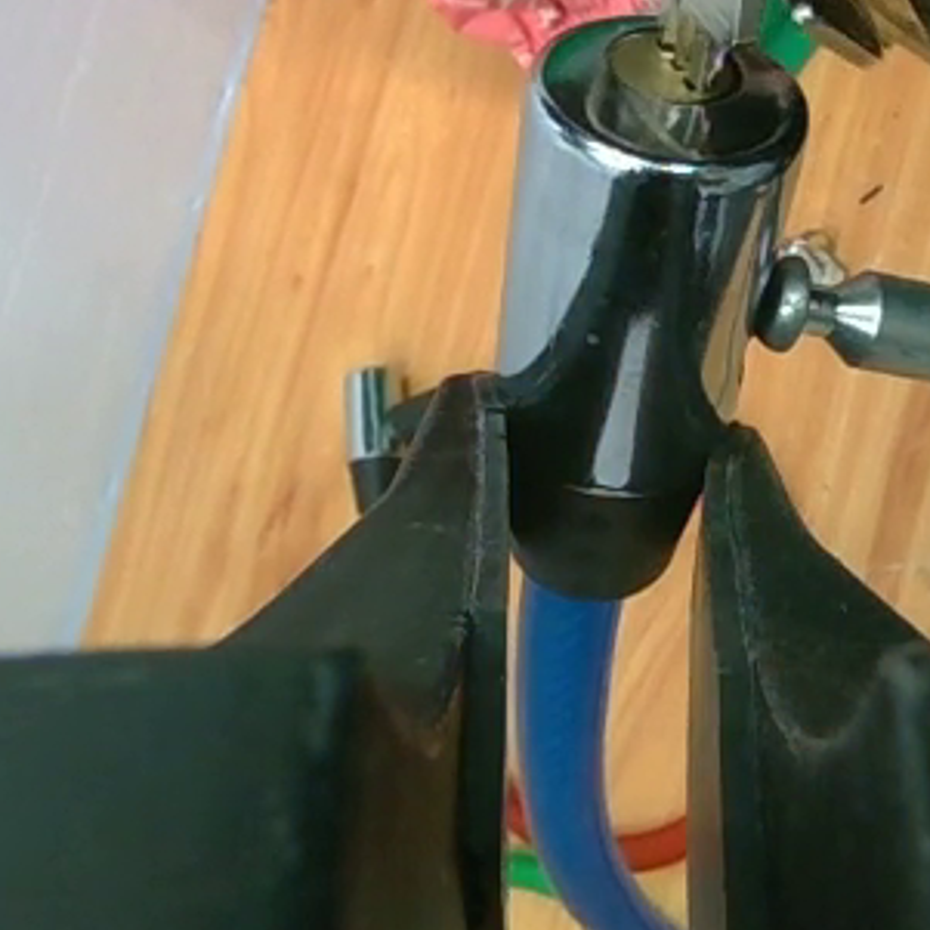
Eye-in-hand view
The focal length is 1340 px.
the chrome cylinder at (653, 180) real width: 23 millimeters
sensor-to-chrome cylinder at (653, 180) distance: 107 millimeters
